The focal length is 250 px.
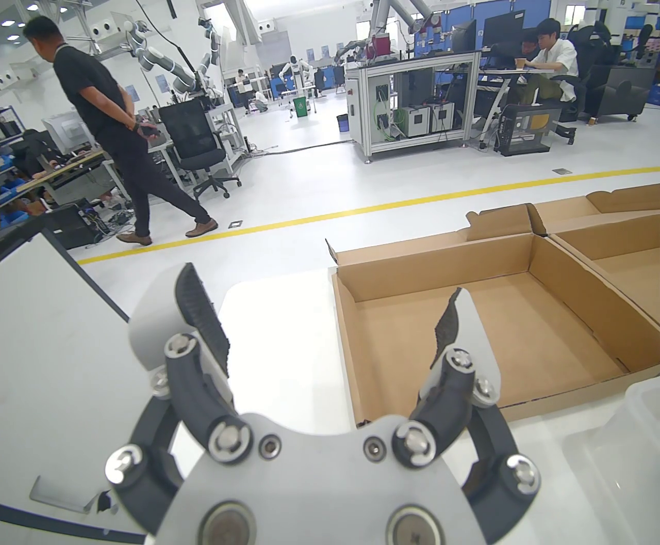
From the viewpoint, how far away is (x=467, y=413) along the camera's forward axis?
0.068 m

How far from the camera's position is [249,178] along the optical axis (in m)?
3.242

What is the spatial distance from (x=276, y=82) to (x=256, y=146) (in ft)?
8.358

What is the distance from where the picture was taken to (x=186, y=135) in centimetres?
274.0

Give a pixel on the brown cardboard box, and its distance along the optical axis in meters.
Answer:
(541, 335), 0.302 meters

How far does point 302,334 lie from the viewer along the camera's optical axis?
387 millimetres

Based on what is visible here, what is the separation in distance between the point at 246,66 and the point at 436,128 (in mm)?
4627

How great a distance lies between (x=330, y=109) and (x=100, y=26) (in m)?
3.937

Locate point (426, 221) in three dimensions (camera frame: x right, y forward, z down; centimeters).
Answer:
(78.5, 183.3, -41.4)

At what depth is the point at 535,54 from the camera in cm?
239.7

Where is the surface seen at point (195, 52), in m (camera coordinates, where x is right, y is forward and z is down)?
(-2.142, 3.912, -3.789)

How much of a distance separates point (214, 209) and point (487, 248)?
2.826 metres

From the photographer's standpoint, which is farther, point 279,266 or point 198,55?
point 198,55

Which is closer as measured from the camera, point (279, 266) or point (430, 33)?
point (279, 266)

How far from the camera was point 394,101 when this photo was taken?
2899mm

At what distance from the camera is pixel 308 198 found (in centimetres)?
245.1

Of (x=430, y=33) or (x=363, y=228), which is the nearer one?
(x=363, y=228)

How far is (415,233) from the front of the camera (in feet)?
5.726
